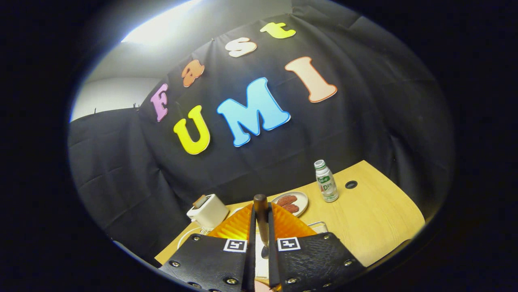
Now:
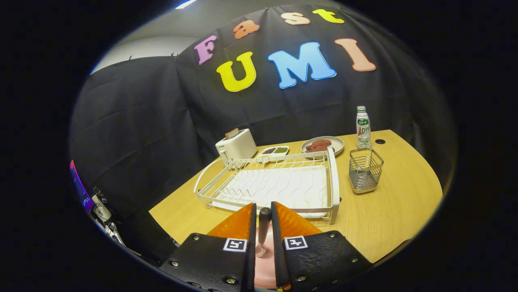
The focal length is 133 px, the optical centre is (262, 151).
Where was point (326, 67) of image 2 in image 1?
[278, 110]
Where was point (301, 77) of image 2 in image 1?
[253, 130]
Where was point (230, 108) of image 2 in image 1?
[194, 169]
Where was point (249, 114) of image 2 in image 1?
[213, 177]
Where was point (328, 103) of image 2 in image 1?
[288, 153]
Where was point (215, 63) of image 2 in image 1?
[171, 120]
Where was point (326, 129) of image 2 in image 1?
[292, 181]
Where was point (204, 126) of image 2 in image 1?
[178, 187]
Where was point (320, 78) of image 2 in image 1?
[273, 127]
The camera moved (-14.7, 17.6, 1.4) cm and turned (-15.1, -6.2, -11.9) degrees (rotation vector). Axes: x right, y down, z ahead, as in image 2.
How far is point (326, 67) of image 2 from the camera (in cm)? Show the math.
In image 1: (278, 110)
Lens distortion: too large to triangulate
Estimated depth: about 52.4 cm
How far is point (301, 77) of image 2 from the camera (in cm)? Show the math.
In image 1: (253, 130)
Lens distortion: too large to triangulate
Estimated depth: about 61.2 cm
